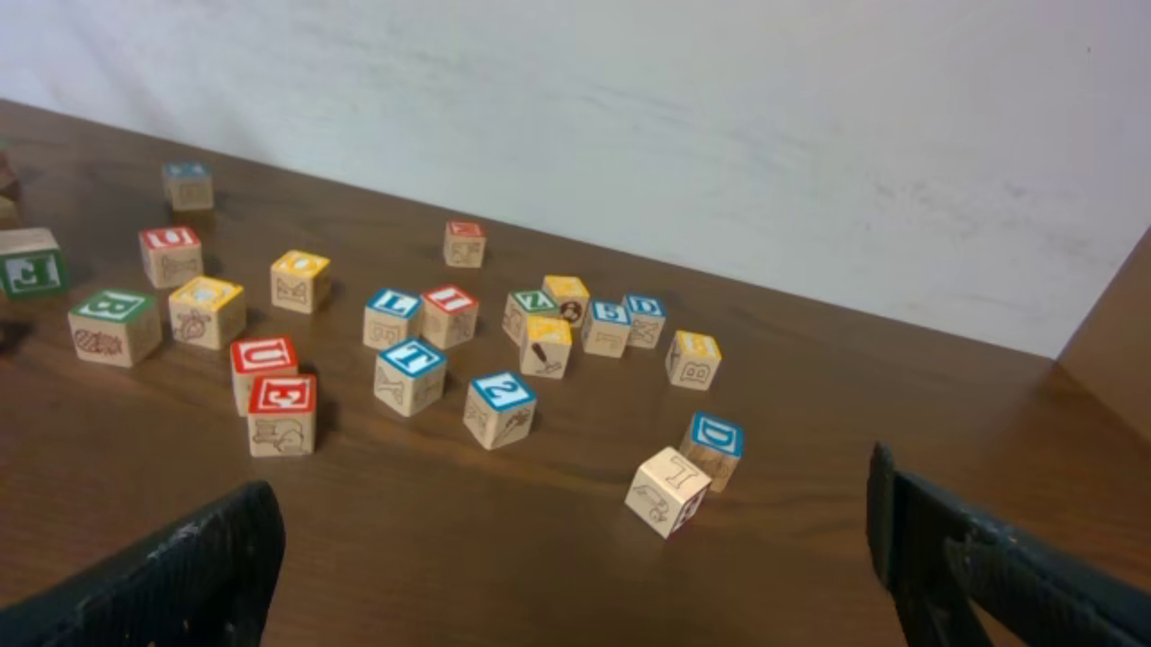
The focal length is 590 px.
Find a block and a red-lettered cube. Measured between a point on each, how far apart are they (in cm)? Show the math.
Block: at (669, 486), depth ~ 30.6 cm
Red-lettered cube: at (281, 405), depth ~ 28.9 cm
Difference across the image ~ 20.1 cm
Depth difference = 30.6 - 28.9 = 1.7 cm
Straight-line distance = sqrt(difference across the image**2 + depth difference**2) = sqrt(20.1**2 + 1.7**2) = 20.2 cm
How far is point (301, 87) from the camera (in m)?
0.568
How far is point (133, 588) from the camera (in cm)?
6.2
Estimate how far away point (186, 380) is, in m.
0.329
